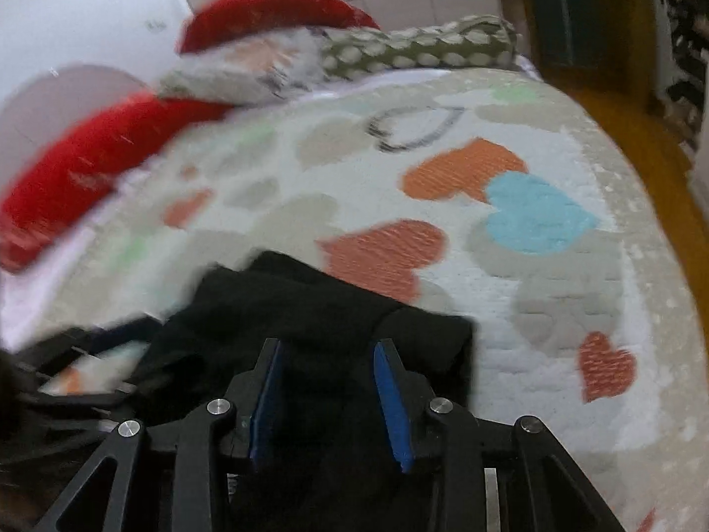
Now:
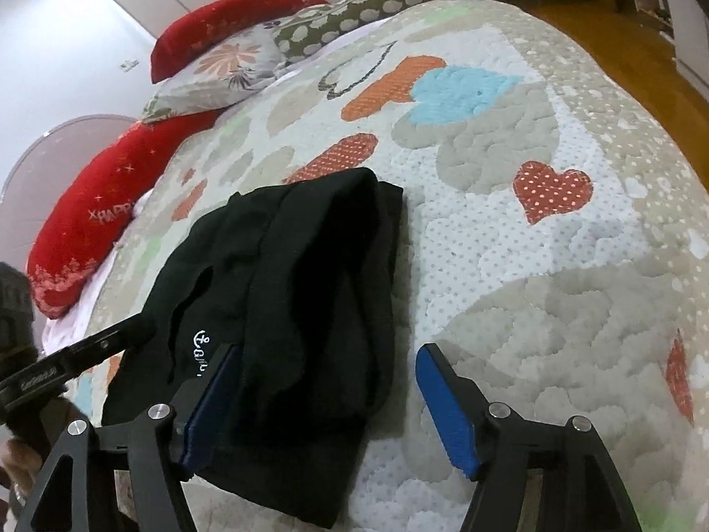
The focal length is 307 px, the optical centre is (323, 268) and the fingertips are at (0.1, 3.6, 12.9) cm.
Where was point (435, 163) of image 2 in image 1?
[513, 303]
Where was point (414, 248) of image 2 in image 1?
[480, 401]
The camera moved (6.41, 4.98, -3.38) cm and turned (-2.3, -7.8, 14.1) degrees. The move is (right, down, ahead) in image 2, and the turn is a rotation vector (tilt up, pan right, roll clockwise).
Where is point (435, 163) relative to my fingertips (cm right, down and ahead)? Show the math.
Same point in image 1: (513, 303)
Lens distortion: too large to triangulate
Depth ≈ 17.4 cm
Right of the camera ≈ 7.0 cm
Down from the camera ≈ -6.6 cm
Offset = (right, down, depth) - fingertips = (7.0, -6.6, 17.4) - (0.1, 3.6, 12.9) = (6.9, -10.2, 4.5) cm
Between the fingers? no
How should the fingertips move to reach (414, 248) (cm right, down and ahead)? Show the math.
Same point in image 1: (480, 401)
Lens distortion: too large to triangulate
Depth ≈ 15.4 cm
Right of the camera = (x - centre x) · depth / focal length = (414 - 323) · 15.4 / 307 = 4.6 cm
Down from the camera = (y - centre y) · depth / focal length = (248 - 268) · 15.4 / 307 = -1.0 cm
Offset = (right, down, depth) - fingertips = (4.6, -1.0, 15.4) - (0.1, 3.6, 12.9) = (4.5, -4.6, 2.5) cm
Between the fingers? no
